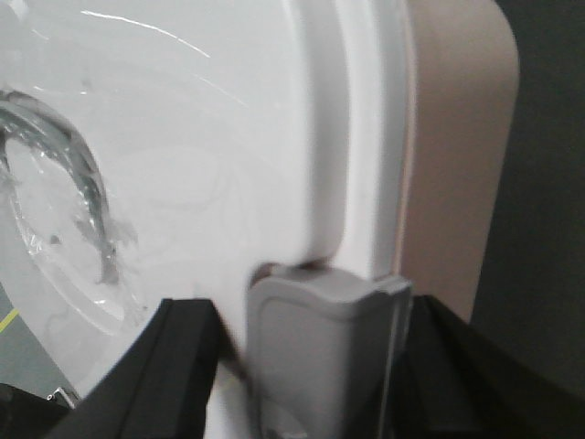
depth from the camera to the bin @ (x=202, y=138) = 3.9 in
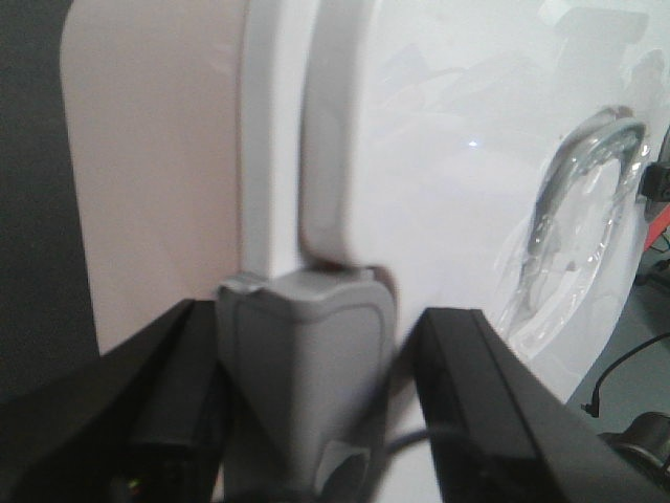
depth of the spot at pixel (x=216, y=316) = 3.7 in
